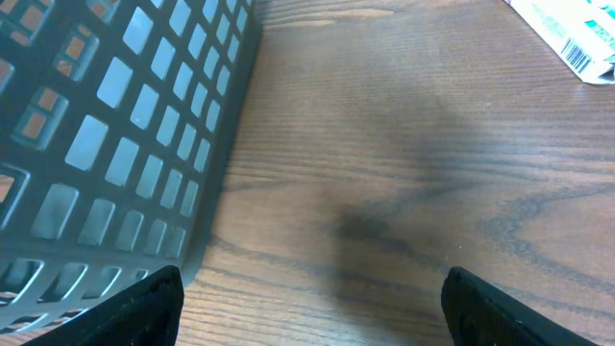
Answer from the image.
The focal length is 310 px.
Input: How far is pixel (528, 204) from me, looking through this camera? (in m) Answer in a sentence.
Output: From the lens, pixel (528, 204) is about 0.207 m away.
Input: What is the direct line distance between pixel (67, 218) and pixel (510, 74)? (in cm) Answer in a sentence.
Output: As the crow flies, pixel (67, 218) to pixel (510, 74) is 30.3 cm.
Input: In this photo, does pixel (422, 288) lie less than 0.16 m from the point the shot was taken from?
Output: no
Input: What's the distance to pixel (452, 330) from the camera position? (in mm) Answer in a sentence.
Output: Pixel (452, 330) lies at roughly 89 mm from the camera.
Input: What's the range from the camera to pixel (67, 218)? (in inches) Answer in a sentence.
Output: Measured from the camera, pixel (67, 218) is 5.3 in away.
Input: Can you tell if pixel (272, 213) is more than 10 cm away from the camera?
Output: yes
